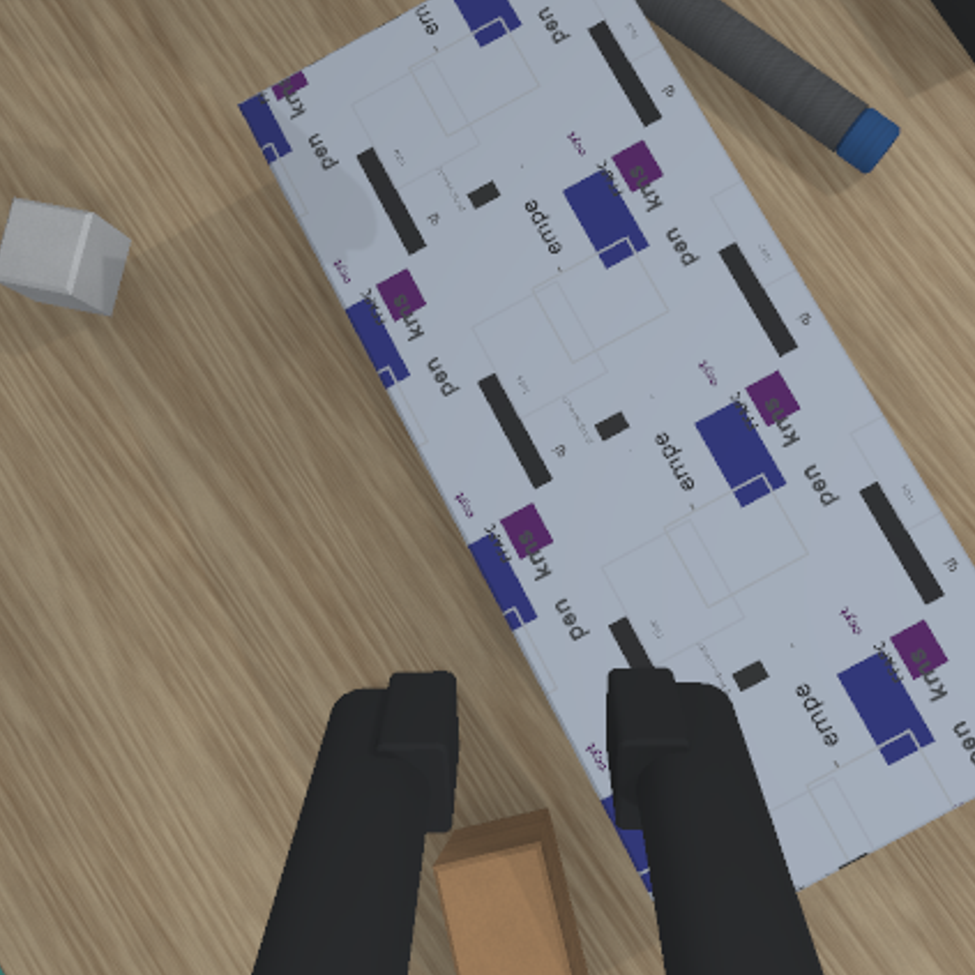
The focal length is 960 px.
Compared with the fingertips, the spot at pixel [743, 263] sits off to the side by 4.5 centimeters to the right.
Seen from the gripper's frame, the fingertips reach the box at pixel [646, 404] by moving 2.5 centimeters to the right, 1.2 centimeters up and 8.7 centimeters forward.
In tool coordinates, the vertical delta from the gripper's pointing axis to the marker is 8.0 centimeters up.
For the tool tip to get to the cube at pixel [61, 257], move it 12.0 centimeters to the left, 3.2 centimeters up and 15.0 centimeters forward.
